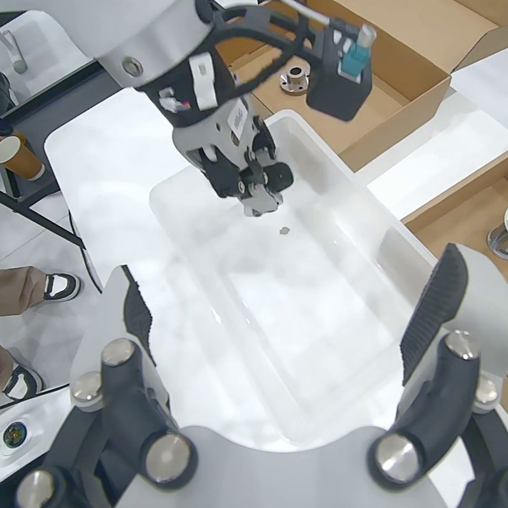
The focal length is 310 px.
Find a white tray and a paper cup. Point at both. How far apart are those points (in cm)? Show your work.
White tray: at (313, 305), depth ≈ 36.2 cm
Paper cup: at (10, 151), depth ≈ 71.0 cm
Difference in the image plane ≈ 77.9 cm
Depth difference = 71.0 - 36.2 = 34.8 cm
Distance = √(difference in the image plane² + depth difference²) = √(77.9² + 34.8²) = 85.3 cm
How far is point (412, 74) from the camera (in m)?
0.44
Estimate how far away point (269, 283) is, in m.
0.38
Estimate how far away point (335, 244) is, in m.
0.39
